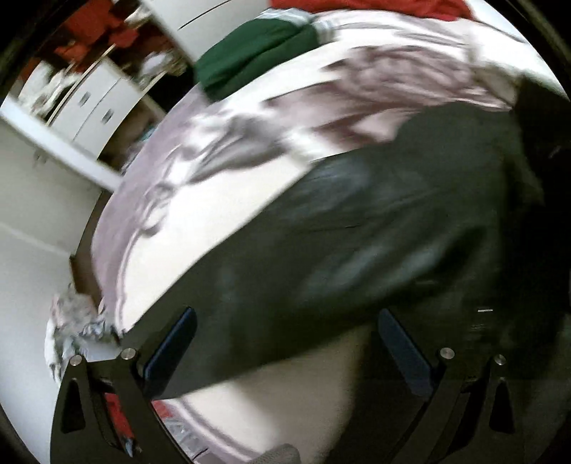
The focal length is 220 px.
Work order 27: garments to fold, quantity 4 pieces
> Find the distance between pixel (122, 267) and the camera. (Unit: inches) A rough figure will do. Digits only.
13
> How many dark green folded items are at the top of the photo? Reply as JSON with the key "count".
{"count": 1}
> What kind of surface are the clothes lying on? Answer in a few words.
A bed with a patterned cover
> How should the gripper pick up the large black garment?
Pinch a fold of the fabric gently and lift slowly so it doesn't snag or drag other items along.
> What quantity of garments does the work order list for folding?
4 pieces
> Estimate how far from the lens pixel (185, 177) is. (Unit: inches) A rough figure will do. Digits only.
13
